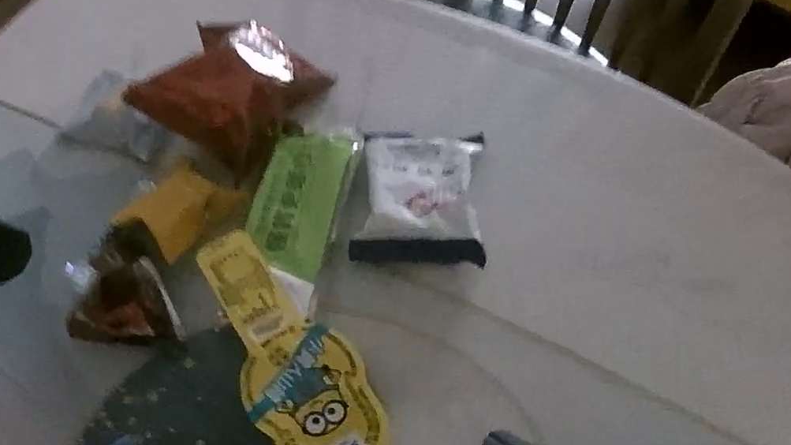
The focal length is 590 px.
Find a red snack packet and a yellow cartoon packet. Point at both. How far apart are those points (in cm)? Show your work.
Red snack packet: pixel (228, 97), depth ≈ 27.8 cm
Yellow cartoon packet: pixel (307, 392), depth ≈ 24.7 cm
Offset across the image ≈ 14.5 cm
Depth offset = 27.8 - 24.7 = 3.1 cm
Total distance = √(offset across the image² + depth offset²) = √(14.5² + 3.1²) = 14.8 cm
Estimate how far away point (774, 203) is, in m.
0.27
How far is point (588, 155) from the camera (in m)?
0.29
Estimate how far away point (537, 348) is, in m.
0.26
